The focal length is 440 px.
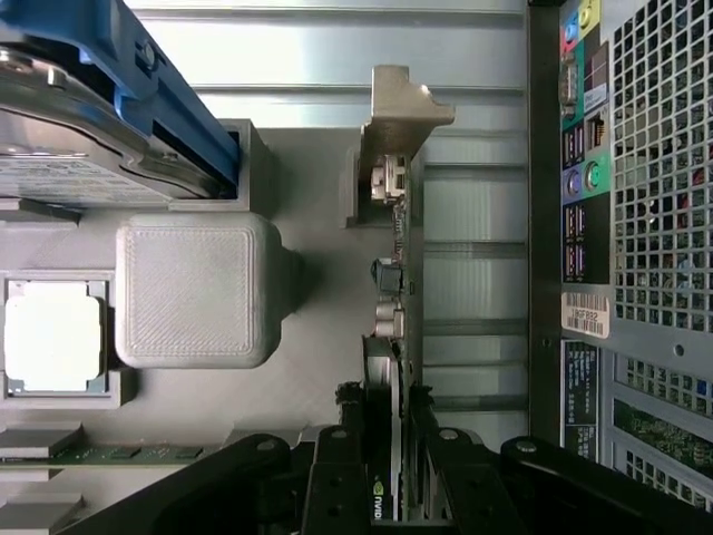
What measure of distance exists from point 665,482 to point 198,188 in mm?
209

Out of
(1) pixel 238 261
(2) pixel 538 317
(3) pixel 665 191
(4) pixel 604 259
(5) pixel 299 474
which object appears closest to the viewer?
(1) pixel 238 261

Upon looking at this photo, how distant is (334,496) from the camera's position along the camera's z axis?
79 millimetres

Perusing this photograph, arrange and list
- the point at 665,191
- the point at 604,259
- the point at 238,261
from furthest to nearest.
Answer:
the point at 604,259 > the point at 665,191 > the point at 238,261

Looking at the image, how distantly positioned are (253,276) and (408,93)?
0.173 ft

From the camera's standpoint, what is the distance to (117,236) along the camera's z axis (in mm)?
78

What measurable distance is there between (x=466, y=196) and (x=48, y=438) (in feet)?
0.752

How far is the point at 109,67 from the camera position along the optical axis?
7.6cm

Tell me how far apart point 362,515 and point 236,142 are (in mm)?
151

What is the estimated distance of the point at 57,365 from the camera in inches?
7.79

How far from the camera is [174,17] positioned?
8.72 inches

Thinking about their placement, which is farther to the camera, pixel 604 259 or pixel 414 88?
pixel 604 259

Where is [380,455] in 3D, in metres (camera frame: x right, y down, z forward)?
(0.008, 0.058, 0.139)

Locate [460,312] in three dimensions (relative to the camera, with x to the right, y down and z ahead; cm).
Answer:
(5.3, 2.0, 22.3)

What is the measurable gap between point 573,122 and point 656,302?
3.63 inches

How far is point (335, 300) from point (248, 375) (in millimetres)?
56

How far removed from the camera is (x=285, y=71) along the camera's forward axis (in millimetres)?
222

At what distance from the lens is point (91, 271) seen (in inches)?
8.00

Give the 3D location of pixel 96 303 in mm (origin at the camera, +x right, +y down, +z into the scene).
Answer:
(-118, 14, 198)

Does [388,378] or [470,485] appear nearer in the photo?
[470,485]

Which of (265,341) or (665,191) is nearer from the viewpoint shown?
(265,341)

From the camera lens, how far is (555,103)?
0.206m

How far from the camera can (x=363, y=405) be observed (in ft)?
0.459
